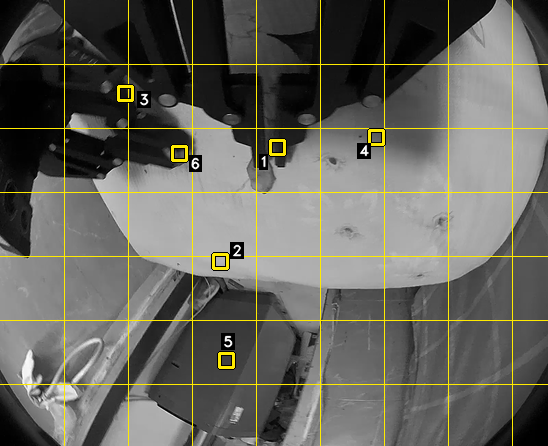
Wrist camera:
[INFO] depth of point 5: 80.8 centimetres
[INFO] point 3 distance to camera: 8.3 centimetres
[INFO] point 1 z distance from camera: 10.3 centimetres
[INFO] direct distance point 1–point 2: 13.7 centimetres
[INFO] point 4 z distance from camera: 8.8 centimetres
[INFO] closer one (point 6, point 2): point 6
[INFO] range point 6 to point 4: 12.1 centimetres
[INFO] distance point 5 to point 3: 105.7 centimetres
